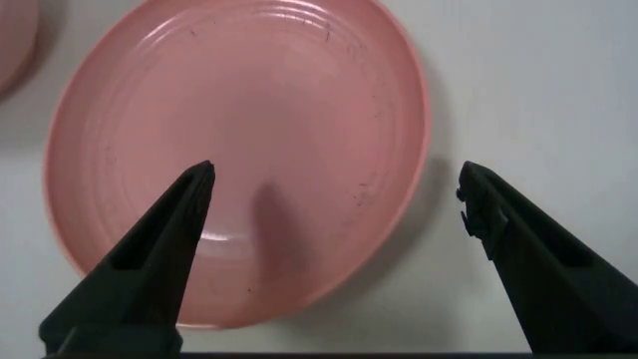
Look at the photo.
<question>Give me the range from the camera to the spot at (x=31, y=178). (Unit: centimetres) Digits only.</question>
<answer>17.4</answer>
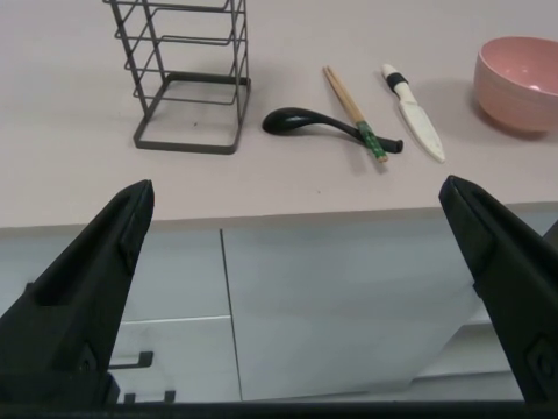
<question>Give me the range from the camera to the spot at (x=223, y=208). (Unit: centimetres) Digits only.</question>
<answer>36.0</answer>
